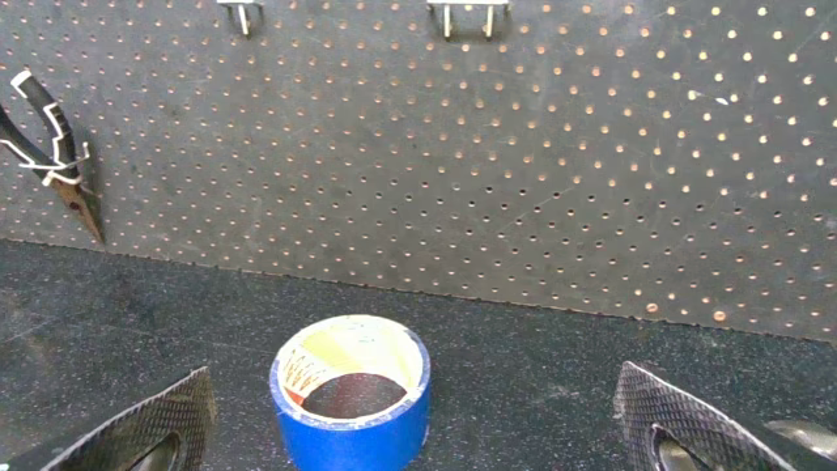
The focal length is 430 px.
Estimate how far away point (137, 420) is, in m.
0.072
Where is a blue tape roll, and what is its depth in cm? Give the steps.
Pixel: (373, 442)
Edges: (272, 393), (429, 393)
Span in pixels = 429 - 272 = 157 px
Physical span ≈ 8.7 cm
Depth = focal length × physical span / span in pixels = 430 × 8.7 / 157 = 23.8 cm
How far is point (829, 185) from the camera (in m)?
0.293
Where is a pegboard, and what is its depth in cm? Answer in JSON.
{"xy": [577, 164], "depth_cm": 31.8}
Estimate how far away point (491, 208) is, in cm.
34.7
